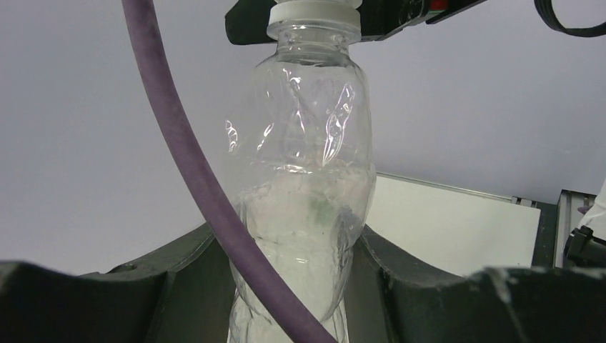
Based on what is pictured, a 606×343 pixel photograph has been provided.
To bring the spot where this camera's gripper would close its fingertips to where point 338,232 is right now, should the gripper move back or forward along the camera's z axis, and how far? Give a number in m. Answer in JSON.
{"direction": "back", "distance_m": 0.052}

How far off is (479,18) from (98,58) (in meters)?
0.763

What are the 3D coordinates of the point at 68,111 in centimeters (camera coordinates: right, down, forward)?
(-41.1, -11.2, 54.0)

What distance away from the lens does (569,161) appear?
67.7 cm

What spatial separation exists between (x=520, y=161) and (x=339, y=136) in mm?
825

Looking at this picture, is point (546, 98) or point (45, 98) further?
point (546, 98)

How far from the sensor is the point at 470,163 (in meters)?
0.811

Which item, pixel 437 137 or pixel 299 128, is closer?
pixel 299 128

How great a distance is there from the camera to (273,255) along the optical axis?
0.310 feet

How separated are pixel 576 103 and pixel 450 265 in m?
0.420

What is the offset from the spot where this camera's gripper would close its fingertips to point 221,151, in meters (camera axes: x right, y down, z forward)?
(-0.203, -0.080, 0.661)

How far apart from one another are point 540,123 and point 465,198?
0.227 meters

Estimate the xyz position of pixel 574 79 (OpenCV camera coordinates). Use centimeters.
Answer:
(54.1, -18.9, 60.4)

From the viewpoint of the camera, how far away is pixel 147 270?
0.070 m

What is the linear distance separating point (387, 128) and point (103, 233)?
0.761 meters

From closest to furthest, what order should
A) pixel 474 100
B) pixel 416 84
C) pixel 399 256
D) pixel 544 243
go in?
pixel 399 256 < pixel 544 243 < pixel 474 100 < pixel 416 84

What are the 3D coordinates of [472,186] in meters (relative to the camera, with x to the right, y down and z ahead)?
(0.468, 0.031, 0.838)

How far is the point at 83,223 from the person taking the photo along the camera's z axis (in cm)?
59.7

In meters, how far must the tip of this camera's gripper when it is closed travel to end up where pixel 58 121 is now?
0.577

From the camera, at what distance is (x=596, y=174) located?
0.660m

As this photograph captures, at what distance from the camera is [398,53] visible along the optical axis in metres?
0.785

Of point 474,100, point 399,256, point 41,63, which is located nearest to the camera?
point 399,256

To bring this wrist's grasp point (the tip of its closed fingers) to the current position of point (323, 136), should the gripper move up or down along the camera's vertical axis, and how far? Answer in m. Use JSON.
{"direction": "up", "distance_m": 0.028}

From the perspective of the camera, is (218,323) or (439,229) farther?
(439,229)

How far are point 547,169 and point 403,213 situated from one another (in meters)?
0.343

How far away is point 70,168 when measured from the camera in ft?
1.839

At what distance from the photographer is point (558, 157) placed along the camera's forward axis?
68.6 cm
